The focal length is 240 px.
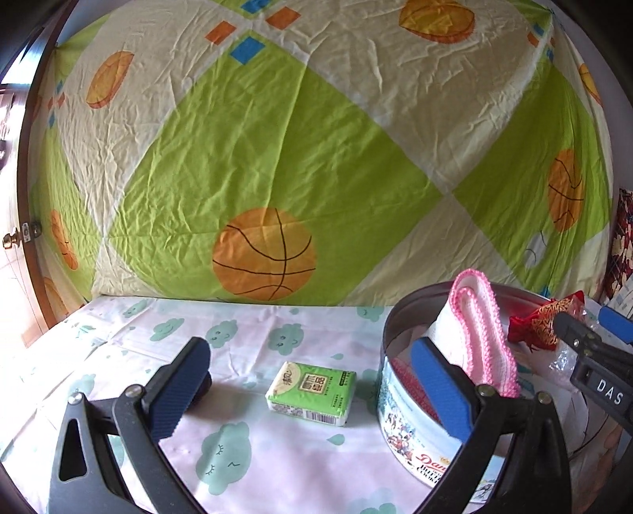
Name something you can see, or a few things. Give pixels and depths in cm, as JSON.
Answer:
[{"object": "cloud-print sheet", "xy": [245, 454], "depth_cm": 14.5}, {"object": "tin", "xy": [399, 418], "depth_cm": 13.3}]

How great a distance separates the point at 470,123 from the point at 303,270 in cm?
31.6

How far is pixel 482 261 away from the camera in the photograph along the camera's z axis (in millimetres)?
315

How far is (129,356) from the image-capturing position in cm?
24.4

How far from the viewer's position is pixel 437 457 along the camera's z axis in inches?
3.87

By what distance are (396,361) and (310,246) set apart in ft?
0.580

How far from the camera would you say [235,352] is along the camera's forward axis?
10.71 inches

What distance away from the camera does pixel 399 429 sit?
133 mm

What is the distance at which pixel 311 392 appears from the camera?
0.181 metres

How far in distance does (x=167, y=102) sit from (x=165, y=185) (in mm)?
129

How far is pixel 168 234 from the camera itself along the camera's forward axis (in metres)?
0.315

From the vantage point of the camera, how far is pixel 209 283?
0.352m

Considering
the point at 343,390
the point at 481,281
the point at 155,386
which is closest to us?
the point at 155,386

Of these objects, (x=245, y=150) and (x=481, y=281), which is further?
(x=245, y=150)

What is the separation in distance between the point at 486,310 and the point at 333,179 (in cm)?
21.4

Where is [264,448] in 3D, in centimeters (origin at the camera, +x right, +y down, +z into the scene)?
(-3.6, 14.2, 15.2)

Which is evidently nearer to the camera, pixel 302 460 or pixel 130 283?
pixel 302 460

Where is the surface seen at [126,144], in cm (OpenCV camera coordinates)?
(-29.2, -20.0, 26.3)
